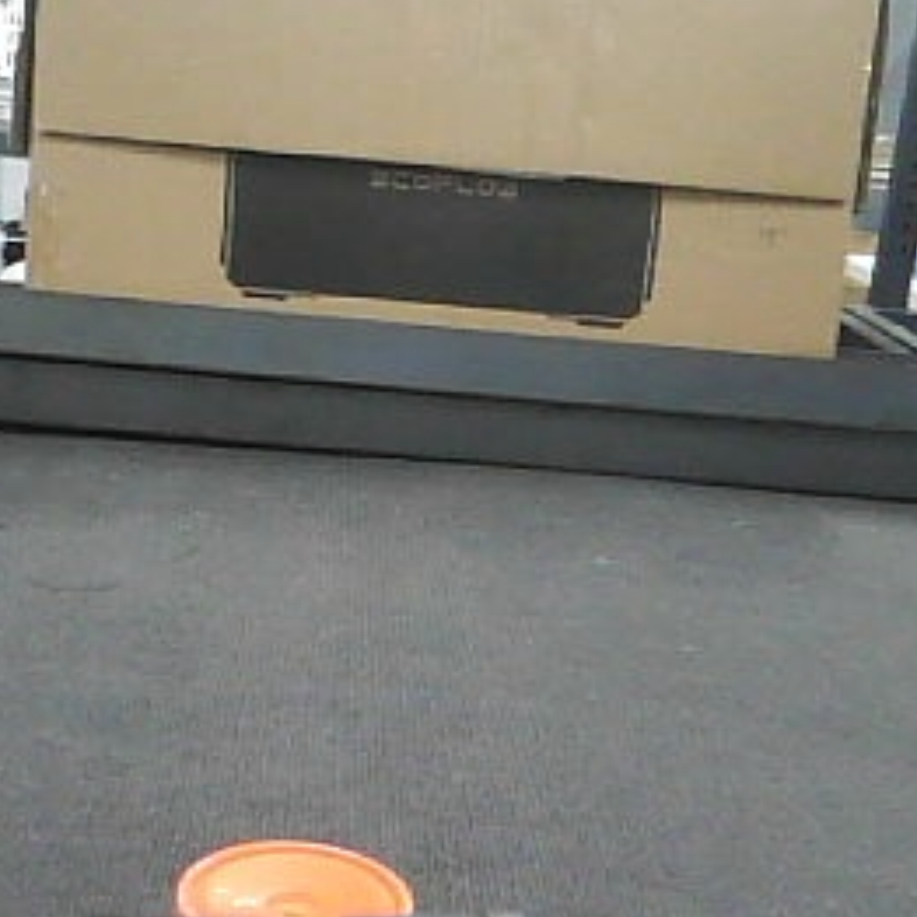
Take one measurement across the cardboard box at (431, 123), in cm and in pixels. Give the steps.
Real size ≈ 45.0 cm
Edge pixels: (28, 90), (861, 159)
Size in pixels = sqrt((861 - 28)^2 + (159 - 90)^2) = 836 px
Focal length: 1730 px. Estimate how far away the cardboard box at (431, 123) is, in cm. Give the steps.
Depth = focal length * real size / size in pixels = 1730 * 45.0 / 836 = 93.1 cm
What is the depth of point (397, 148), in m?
0.927
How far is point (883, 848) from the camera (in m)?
0.537
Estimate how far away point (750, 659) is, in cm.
69.3
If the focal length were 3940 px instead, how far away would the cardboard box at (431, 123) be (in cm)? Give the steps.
Depth = focal length * real size / size in pixels = 3940 * 45.0 / 836 = 212.1 cm
